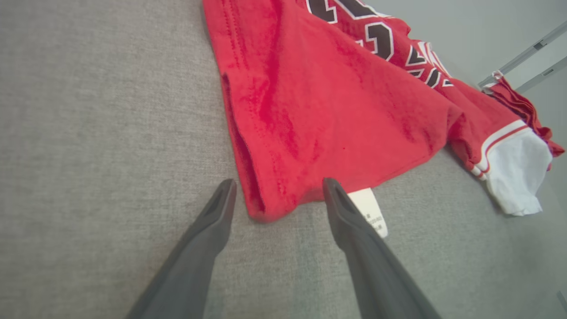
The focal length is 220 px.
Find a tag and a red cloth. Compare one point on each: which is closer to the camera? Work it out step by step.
Tag: at (363, 197), depth ≈ 14.3 cm
Red cloth: at (512, 100), depth ≈ 35.6 cm
Comparison: 14.3 < 35.6
Closer to the camera: tag
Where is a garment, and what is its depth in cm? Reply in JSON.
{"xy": [339, 115], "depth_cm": 15.6}
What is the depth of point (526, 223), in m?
0.253
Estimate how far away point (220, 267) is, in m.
0.097
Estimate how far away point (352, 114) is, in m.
0.165
